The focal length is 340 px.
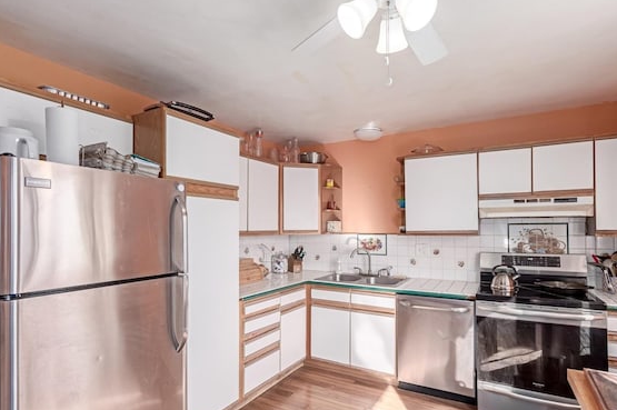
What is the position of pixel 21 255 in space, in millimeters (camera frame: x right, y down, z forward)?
(-1021, 180, 1236)

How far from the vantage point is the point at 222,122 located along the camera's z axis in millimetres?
3299

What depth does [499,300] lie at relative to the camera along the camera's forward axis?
2472 millimetres

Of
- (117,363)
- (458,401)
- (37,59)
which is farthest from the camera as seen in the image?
(458,401)

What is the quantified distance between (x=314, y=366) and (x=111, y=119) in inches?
109

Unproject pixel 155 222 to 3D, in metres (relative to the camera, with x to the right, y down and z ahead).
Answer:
(-0.76, 0.09, 1.72)

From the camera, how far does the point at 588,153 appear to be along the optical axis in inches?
98.9

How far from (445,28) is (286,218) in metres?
2.36

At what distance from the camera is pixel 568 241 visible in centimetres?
278

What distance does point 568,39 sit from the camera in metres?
1.78

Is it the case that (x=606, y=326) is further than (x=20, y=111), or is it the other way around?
(x=606, y=326)

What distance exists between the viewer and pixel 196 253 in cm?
221

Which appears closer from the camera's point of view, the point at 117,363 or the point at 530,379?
the point at 117,363

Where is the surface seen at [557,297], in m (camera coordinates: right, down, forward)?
(1.82, 0.68, 2.42)

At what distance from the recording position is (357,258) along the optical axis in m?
3.79

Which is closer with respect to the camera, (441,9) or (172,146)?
(441,9)

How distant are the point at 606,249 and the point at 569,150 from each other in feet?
2.88

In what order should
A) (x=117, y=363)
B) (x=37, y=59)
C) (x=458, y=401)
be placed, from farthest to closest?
(x=458, y=401), (x=37, y=59), (x=117, y=363)

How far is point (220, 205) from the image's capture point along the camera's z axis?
2.43m

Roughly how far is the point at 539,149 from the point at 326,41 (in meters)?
2.16

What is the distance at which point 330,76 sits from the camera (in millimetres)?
2249

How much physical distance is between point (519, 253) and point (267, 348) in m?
2.34

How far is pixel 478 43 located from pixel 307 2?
0.97 m
